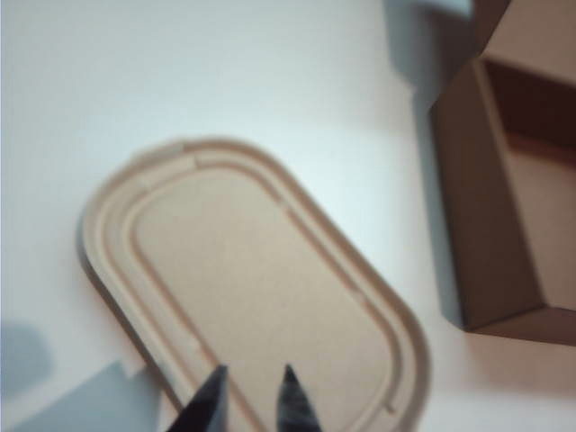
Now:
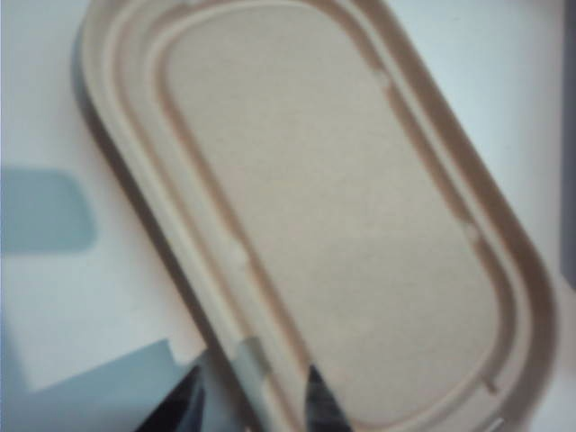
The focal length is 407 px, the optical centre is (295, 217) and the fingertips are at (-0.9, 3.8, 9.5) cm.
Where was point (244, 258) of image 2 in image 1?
[197, 345]
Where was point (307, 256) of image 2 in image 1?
[240, 335]
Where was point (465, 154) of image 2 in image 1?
[346, 245]
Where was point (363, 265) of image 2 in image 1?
[281, 334]
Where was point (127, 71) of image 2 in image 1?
[110, 237]
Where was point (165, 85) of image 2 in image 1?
[135, 242]
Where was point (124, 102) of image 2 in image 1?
[110, 257]
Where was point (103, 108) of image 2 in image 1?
[97, 264]
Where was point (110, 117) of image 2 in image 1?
[101, 269]
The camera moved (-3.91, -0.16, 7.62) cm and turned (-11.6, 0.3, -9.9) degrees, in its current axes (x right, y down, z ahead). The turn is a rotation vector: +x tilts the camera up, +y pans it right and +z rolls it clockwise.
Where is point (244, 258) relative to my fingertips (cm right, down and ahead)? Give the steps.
Same point in image 1: (197, 345)
Lens distortion: small
Without the rotation = (197, 345) rotated by (11.6, -0.3, 9.9) degrees = (186, 241)
Disparity in x = 186 - 244 = -58 px
Pixels from centre = 186 - 295 = -109 px
Depth = (focal length * move right - pixels from centre * move ahead) / disparity = (407 * (-3.91) - (-109) * 7.62) / (-58) = (-1591.37 - (-830.58)) / (-58) = -760.79 / (-58) = 13.1 cm
Right of the camera = (x - centre x) * depth / focal length = (244 - 295) * 13.1 / 407 = -1.6 cm
Down from the camera = (y - centre y) * depth / focal length = (258 - 217) * 13.1 / 407 = 1.3 cm
Offset = (right, down, depth) - fingertips = (-1.6, 1.3, 13.1) - (-0.9, 3.8, 9.5) = (-0.7, -2.5, 3.6) cm
Would closing now pinch that exact spot? no
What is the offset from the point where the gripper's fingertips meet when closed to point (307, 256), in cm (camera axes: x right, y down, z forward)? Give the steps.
Same point in image 1: (240, 335)
Lens distortion: small
Without the rotation = (240, 335) rotated by (11.6, -0.3, 9.9) degrees = (228, 239)
Disparity in x = 228 - 307 = -79 px
Pixels from centre = 228 - 295 = -67 px
Depth = (focal length * move right - pixels from centre * move ahead) / disparity = (407 * (-3.91) - (-67) * 7.62) / (-79) = (-1591.37 - (-510.54)) / (-79) = -1080.83 / (-79) = 13.7 cm
Right of the camera = (x - centre x) * depth / focal length = (307 - 295) * 13.7 / 407 = 0.4 cm
Down from the camera = (y - centre y) * depth / focal length = (256 - 217) * 13.7 / 407 = 1.3 cm
Offset = (right, down, depth) - fingertips = (0.4, 1.3, 13.7) - (-0.9, 3.8, 9.5) = (1.3, -2.5, 4.2) cm
Would closing now pinch that exact spot? no
